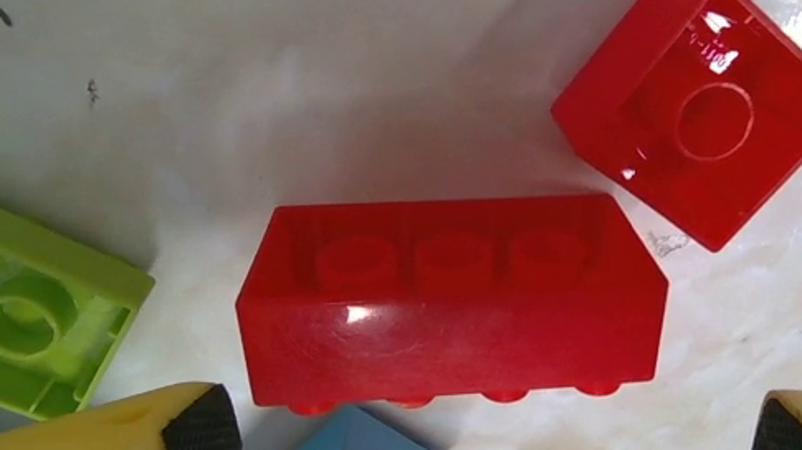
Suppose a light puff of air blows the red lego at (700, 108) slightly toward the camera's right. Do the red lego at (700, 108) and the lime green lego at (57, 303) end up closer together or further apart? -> further apart
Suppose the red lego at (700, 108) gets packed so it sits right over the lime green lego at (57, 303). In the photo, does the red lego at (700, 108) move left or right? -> left
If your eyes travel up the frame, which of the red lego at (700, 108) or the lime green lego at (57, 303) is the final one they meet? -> the red lego
